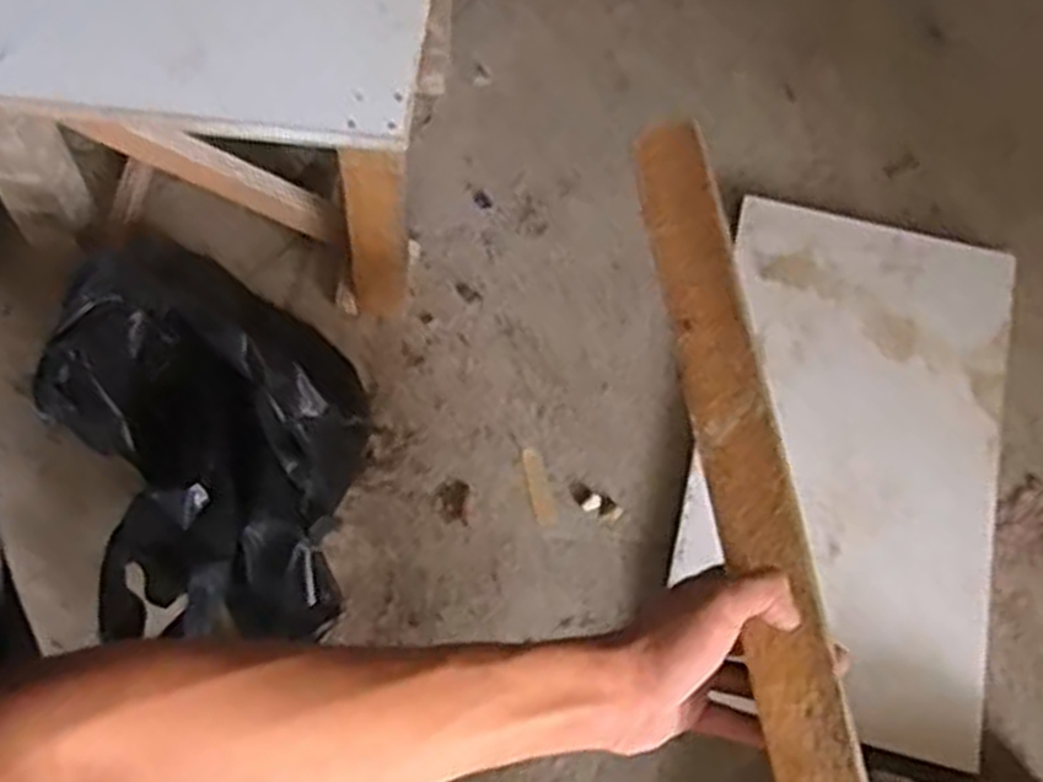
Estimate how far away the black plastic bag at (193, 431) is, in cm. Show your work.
Edges: (175, 241), (178, 639)
True size: about 26.3 cm
Size in the image = sqrt((178 - 175)^2 + (639 - 241)^2) = 398 px
Focal length: about 980 px
Distance = focal length * true size / size in the image = 980 * 26.3 / 398 = 64.8 cm
